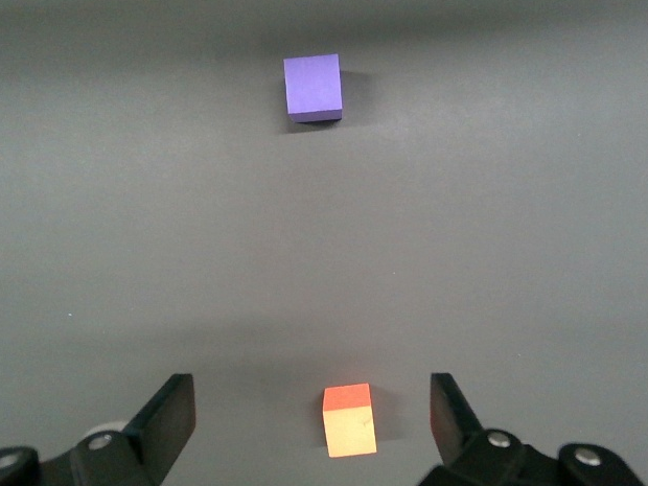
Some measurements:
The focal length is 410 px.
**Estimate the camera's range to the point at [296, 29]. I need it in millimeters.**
501 millimeters

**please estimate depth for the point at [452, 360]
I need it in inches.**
21.3 inches

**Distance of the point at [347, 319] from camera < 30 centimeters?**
No

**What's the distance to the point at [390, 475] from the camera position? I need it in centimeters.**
56.6 centimeters

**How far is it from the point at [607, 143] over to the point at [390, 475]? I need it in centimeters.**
52.9 centimeters

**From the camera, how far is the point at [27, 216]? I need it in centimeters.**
54.5 centimeters

